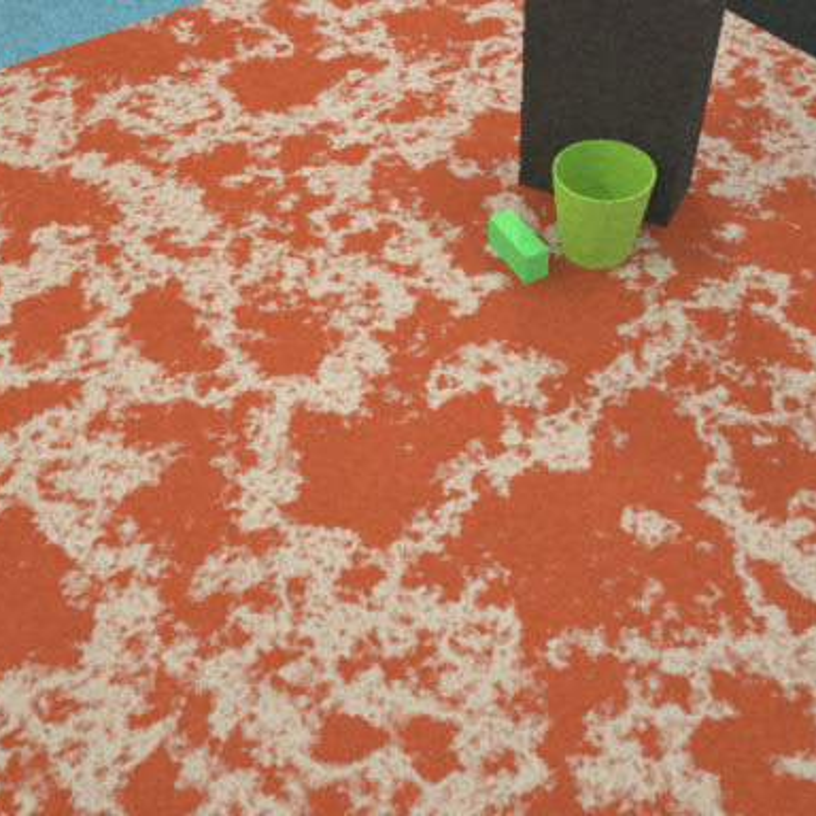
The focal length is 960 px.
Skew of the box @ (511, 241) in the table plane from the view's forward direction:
23°
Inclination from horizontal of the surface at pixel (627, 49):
90°
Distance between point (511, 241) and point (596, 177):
0.105m
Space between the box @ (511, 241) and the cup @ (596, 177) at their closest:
0.023m
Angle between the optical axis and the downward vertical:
40°
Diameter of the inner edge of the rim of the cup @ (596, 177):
0.083m
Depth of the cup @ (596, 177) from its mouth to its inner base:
0.077m
